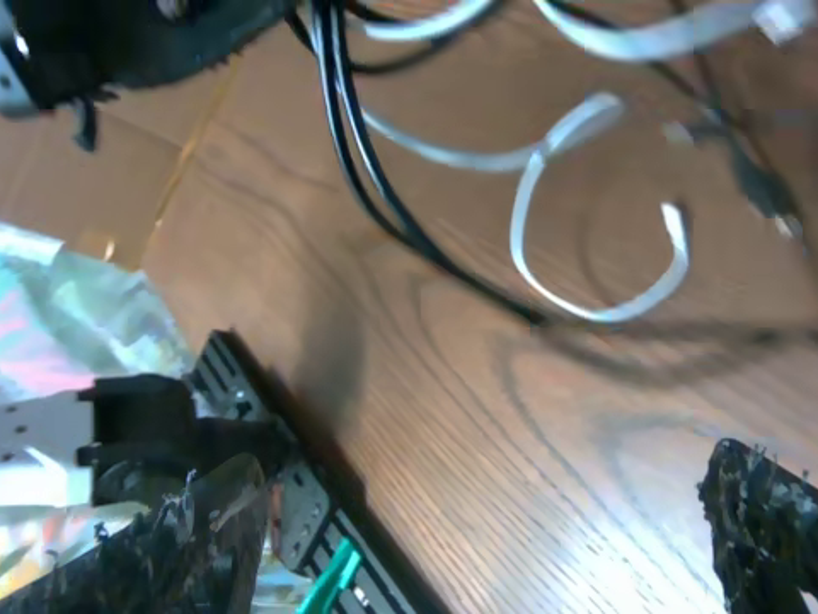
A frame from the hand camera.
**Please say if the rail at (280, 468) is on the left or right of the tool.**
Left, no doubt.

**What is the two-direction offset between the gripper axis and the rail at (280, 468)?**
Move 0.160 metres left and 0.243 metres down.

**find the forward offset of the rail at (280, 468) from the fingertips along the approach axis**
Approx. 0.288 metres.

